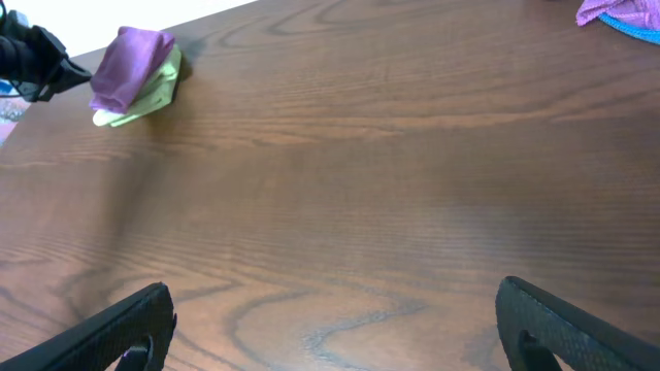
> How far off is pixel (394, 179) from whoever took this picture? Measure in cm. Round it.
35 cm
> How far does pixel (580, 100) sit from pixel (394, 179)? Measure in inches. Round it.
7 in
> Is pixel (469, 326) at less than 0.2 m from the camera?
no
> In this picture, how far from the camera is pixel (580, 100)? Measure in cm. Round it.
31 cm
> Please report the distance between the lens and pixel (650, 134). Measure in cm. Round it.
28 cm
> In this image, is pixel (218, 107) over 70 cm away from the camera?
no
